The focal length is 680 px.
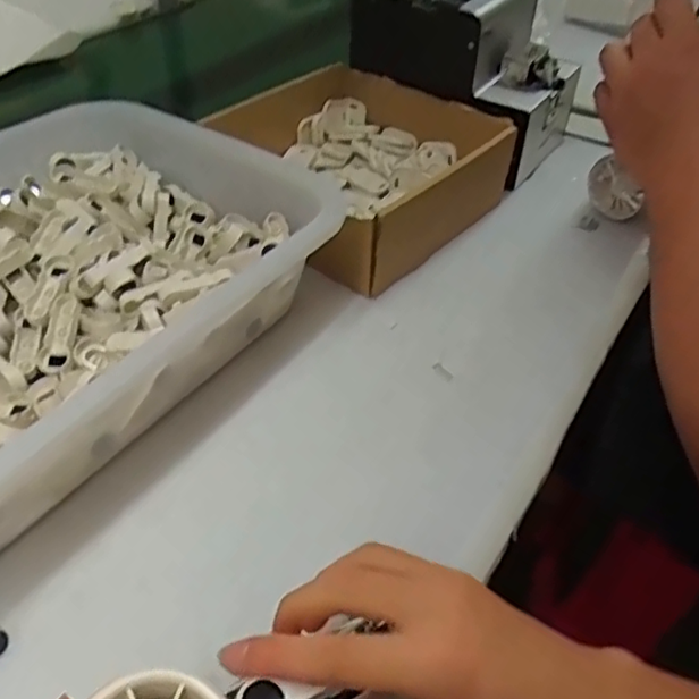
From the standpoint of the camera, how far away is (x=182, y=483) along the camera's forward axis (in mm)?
386

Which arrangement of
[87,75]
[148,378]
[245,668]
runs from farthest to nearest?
1. [87,75]
2. [148,378]
3. [245,668]

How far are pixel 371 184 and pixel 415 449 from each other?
11.13 inches

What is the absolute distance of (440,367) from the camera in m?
0.450

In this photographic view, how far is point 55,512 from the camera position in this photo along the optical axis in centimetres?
37.2

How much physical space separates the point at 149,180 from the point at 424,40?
256 mm

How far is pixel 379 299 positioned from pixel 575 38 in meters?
0.672

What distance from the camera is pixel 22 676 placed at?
11.88 inches

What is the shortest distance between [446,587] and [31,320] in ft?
0.966

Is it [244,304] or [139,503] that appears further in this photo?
[244,304]

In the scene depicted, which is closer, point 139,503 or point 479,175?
point 139,503

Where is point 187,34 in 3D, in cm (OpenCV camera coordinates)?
(-27.6, -53.8, 115.8)

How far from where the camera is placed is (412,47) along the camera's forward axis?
1.884 ft

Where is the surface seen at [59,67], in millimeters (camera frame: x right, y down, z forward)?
(-378, -368, 885)

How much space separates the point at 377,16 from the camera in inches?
22.70

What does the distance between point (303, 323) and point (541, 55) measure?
320 mm

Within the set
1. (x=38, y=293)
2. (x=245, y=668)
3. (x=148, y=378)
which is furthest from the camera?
(x=38, y=293)

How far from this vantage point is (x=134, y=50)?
0.932 metres

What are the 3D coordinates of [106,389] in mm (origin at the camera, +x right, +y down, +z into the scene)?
(-129, 21, 359)

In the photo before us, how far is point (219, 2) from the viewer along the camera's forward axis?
111.4cm

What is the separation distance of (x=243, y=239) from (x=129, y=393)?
0.489 feet

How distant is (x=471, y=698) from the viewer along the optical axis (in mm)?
241

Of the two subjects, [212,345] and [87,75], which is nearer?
[212,345]
